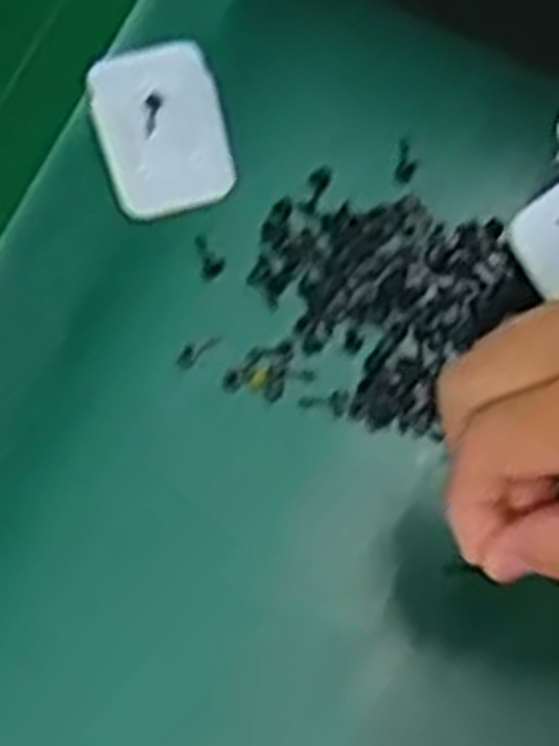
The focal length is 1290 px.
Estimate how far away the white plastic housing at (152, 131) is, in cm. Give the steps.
Opposite edges: (140, 49), (181, 214)
Physical size: about 6.3 cm
Size in the image = sqrt((181 - 140)^2 + (214 - 49)^2) = 170 px
Distance from the camera = focal length * physical size / size in the image = 1290 * 6.3 / 170 = 47.8 cm
